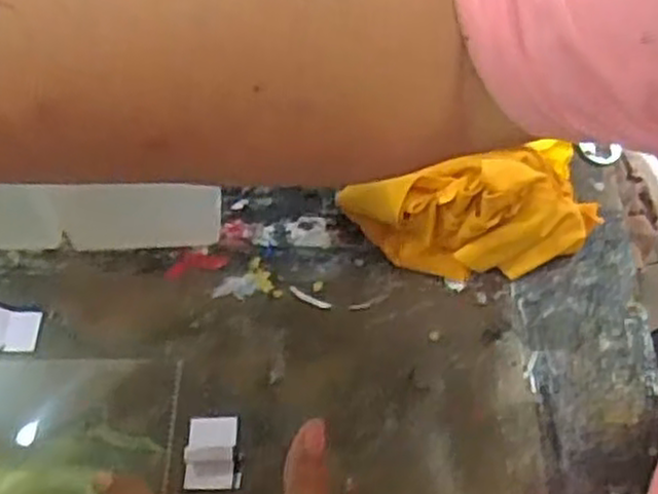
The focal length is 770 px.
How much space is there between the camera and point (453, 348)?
1.574ft

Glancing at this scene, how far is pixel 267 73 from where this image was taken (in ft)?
0.703

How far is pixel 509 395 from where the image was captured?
462 mm

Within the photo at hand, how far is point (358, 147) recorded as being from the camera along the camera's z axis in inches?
10.03

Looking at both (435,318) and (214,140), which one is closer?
(214,140)

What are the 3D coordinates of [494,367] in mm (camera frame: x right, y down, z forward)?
(102, 74, 473)

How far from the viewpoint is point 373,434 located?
0.450 meters

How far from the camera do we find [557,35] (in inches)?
9.63

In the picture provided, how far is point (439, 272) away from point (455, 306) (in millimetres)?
26

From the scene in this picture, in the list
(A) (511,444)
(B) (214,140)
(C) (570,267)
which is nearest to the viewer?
(B) (214,140)

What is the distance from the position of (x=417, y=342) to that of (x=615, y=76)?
0.266 metres

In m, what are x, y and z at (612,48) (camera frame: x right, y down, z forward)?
(0.090, -0.063, 0.239)

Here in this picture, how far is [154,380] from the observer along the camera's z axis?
1.526ft

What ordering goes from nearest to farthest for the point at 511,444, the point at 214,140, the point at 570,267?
1. the point at 214,140
2. the point at 511,444
3. the point at 570,267

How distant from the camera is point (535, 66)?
25.3 centimetres

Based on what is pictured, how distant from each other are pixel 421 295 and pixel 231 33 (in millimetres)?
317

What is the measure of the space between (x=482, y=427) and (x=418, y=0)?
283mm

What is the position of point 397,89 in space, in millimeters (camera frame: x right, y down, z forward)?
(23, -52, 251)

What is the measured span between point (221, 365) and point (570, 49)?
11.82 inches

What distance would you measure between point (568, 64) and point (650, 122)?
3.7 centimetres

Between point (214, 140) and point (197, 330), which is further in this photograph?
point (197, 330)

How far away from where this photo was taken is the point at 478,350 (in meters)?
0.478
